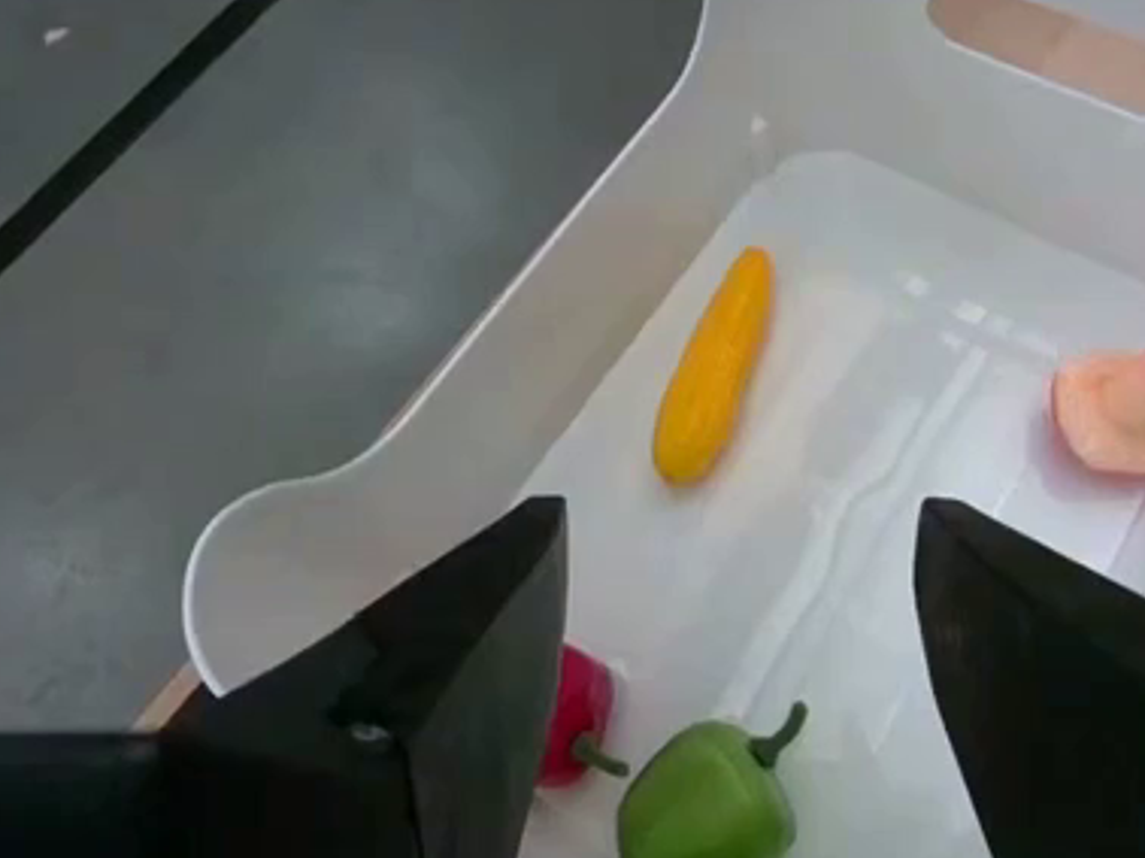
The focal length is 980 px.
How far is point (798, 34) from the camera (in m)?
0.233
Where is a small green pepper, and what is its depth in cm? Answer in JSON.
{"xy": [704, 826], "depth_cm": 18.3}
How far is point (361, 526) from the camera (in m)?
0.195
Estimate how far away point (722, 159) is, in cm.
24.7
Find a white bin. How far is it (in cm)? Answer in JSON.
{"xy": [1001, 222], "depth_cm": 25.4}
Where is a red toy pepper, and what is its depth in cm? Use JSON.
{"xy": [583, 704], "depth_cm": 20.2}
